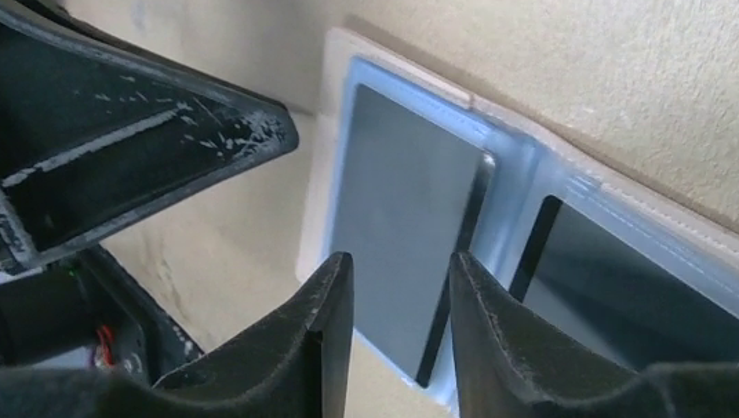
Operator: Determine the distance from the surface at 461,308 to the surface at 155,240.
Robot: That's roughly 292 mm.
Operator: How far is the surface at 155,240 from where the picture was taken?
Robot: That's 368 mm.
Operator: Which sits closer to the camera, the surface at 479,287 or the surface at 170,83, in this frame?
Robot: The surface at 479,287 is nearer.
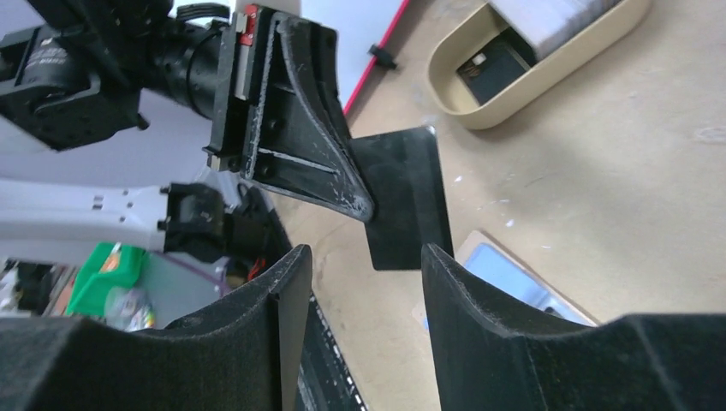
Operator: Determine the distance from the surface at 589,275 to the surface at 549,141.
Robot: That's roughly 119 mm.
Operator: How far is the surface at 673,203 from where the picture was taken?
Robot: That's 257 mm.
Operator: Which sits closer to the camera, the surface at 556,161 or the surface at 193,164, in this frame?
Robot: The surface at 556,161 is nearer.
